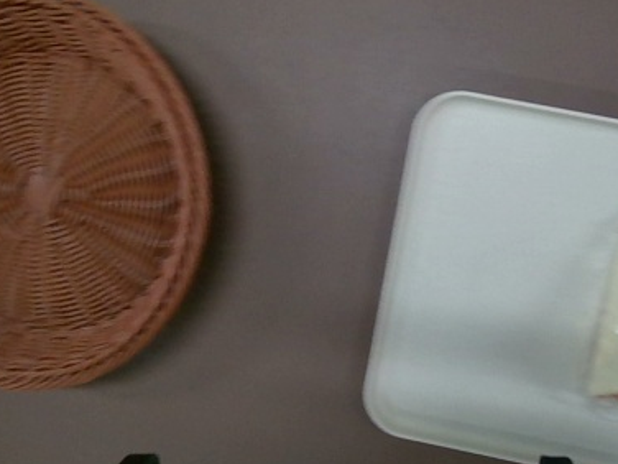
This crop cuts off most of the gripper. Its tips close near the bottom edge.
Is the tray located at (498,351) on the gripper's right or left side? right
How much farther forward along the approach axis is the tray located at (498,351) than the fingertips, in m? 0.312
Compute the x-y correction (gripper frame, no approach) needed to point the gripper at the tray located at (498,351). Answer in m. right by 0.087, down by 0.070
